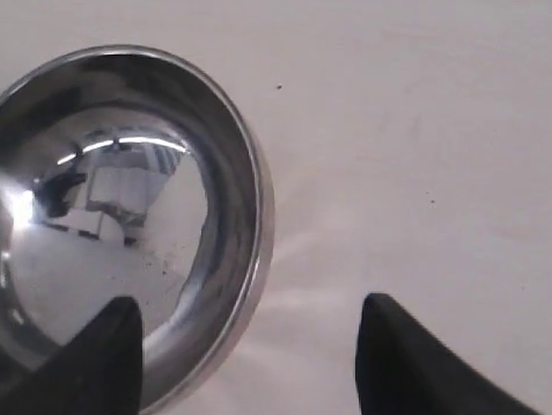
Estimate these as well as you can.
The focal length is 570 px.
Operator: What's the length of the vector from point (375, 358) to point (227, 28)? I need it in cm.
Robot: 20.8 cm
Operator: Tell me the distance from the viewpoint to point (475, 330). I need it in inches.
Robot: 8.5 in
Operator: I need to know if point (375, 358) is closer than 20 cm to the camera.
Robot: yes
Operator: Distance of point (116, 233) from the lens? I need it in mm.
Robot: 263 mm
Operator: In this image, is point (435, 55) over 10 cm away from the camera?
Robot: yes
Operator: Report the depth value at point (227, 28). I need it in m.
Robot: 0.276 m
